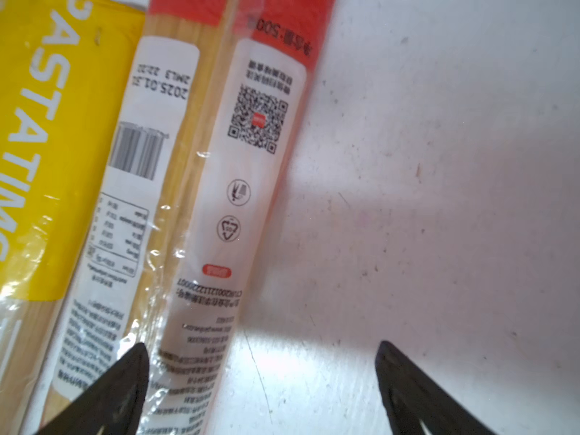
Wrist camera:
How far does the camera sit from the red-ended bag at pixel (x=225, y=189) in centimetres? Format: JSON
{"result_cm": 10}
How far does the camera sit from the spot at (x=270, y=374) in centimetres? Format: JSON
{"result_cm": 13}
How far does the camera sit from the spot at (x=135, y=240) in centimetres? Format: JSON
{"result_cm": 10}
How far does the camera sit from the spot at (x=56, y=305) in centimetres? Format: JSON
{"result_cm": 12}
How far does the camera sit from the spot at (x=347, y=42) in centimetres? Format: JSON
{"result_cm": 13}
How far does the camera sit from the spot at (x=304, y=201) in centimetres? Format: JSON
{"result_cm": 13}
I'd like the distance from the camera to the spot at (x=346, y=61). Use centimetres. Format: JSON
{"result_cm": 13}
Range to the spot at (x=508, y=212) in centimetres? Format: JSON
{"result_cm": 13}
